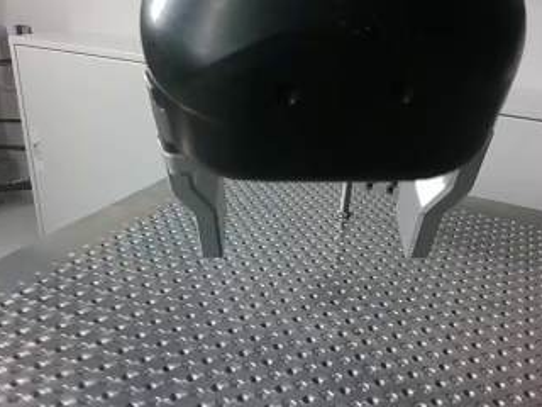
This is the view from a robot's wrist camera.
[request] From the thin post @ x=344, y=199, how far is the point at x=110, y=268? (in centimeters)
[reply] 28.8 centimeters.
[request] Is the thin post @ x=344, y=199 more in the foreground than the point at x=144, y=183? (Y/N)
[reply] Y.
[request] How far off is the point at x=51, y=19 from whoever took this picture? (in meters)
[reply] 1.821 meters.
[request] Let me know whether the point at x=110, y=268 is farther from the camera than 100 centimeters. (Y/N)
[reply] N.
